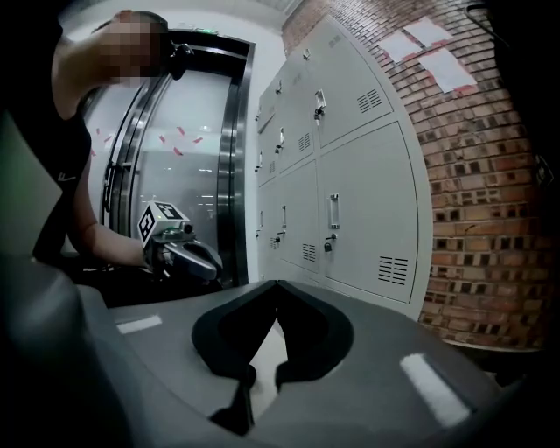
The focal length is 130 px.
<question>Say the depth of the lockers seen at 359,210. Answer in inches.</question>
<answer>12.9 inches</answer>
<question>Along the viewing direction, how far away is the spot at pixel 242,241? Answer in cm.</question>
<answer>85.7 centimeters</answer>
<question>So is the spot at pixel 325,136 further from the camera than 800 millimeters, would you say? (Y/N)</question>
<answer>N</answer>
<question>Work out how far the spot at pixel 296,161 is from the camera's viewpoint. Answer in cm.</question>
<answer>55.4 centimeters</answer>
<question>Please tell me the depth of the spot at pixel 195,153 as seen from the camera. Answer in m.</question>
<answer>0.880 meters</answer>
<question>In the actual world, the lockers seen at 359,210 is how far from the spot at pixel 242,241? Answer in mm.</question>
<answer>723 millimeters</answer>
